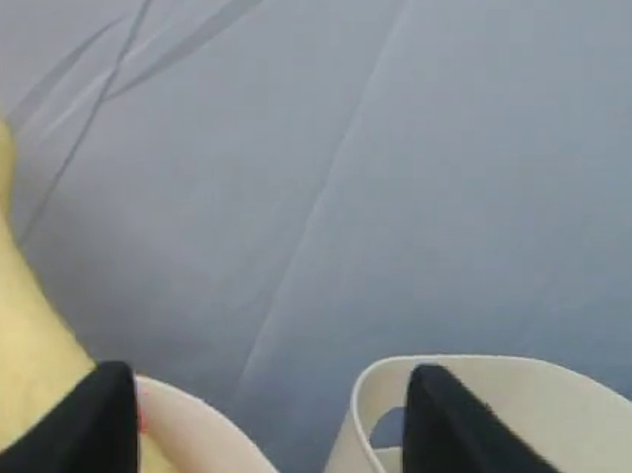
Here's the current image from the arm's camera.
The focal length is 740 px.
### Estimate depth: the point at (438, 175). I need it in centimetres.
48 centimetres

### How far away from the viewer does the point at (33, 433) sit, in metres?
0.09 metres

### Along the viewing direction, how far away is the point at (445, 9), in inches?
16 inches

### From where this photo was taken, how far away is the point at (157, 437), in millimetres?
241 millimetres

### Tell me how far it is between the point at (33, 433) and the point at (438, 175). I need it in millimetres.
410 millimetres

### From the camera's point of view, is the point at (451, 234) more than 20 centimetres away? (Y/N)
Y

